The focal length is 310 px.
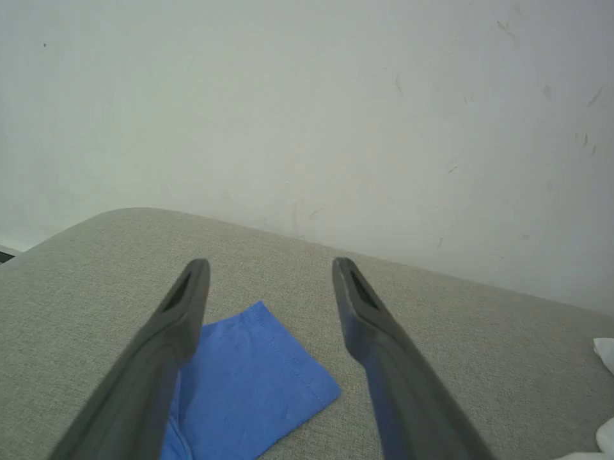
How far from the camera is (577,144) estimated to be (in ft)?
1.568

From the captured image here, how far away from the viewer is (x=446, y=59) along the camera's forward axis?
1.509 feet

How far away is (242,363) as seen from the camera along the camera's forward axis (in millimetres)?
243

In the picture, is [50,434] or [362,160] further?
[362,160]

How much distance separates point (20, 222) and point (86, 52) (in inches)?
20.24

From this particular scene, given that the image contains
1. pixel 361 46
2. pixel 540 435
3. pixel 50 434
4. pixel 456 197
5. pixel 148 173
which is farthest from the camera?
pixel 148 173

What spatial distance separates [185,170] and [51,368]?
452mm

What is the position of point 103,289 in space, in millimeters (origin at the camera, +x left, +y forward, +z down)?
(202, 299, 59)

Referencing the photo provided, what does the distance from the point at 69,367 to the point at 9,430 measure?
4.9 cm

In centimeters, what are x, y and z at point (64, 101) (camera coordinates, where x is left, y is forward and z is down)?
(49.1, 58.8, -26.0)

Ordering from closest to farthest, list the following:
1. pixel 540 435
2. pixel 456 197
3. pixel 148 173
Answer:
pixel 540 435 → pixel 456 197 → pixel 148 173

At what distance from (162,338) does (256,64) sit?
0.525 metres

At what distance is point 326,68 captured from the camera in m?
0.490

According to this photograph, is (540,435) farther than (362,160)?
No

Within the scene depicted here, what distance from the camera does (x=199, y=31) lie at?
1.626 ft

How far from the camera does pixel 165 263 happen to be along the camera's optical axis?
0.352 m

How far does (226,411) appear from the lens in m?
0.210

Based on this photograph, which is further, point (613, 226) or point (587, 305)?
point (587, 305)

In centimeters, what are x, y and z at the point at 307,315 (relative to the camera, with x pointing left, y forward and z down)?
(0.0, 30.8, 8.2)

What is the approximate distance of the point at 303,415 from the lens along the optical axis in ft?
0.706

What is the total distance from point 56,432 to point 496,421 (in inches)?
11.87

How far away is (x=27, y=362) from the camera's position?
0.218 m

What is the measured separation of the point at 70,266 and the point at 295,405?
286mm
